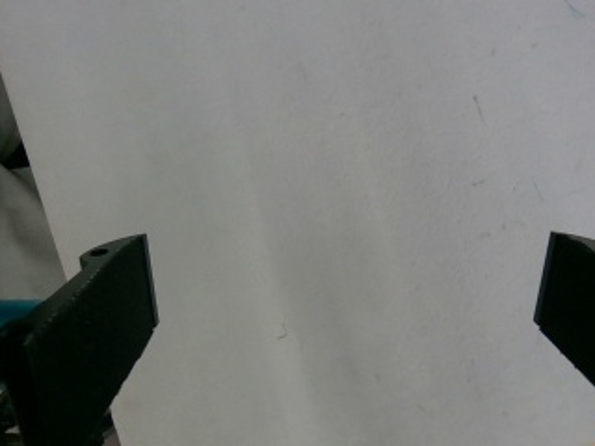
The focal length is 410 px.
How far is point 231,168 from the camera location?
21.6cm

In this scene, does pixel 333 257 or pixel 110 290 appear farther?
pixel 333 257

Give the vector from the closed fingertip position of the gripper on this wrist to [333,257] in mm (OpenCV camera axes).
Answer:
(9, 12, 100)

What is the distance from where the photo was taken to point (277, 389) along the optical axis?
0.210 metres

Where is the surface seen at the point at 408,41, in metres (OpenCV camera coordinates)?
(0.059, -0.097, 0.216)

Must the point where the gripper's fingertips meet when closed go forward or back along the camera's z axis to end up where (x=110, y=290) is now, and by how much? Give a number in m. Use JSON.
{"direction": "back", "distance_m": 0.032}

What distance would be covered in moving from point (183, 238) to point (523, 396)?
0.193m

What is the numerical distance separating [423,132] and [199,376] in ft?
0.570

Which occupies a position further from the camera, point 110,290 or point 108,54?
point 108,54

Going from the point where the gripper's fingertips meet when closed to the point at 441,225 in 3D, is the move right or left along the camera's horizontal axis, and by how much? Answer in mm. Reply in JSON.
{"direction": "right", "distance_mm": 65}

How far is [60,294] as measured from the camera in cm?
7.0

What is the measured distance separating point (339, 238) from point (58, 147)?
160 mm

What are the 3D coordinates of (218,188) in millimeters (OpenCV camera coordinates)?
(-42, -18, 216)

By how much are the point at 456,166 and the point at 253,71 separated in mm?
119

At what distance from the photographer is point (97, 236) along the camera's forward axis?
217 mm

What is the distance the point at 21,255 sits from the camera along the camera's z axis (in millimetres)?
334

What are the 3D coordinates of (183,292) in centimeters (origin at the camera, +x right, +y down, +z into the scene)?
(-6.0, 3.7, 21.4)

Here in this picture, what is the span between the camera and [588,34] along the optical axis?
0.694 ft

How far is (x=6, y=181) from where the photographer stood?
371 mm

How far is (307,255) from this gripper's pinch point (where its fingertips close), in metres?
0.101

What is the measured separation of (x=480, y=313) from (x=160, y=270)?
168mm

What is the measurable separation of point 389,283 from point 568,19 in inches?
6.69

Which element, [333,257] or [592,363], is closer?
[592,363]

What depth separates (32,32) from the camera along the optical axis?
224mm

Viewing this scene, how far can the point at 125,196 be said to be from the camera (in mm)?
218
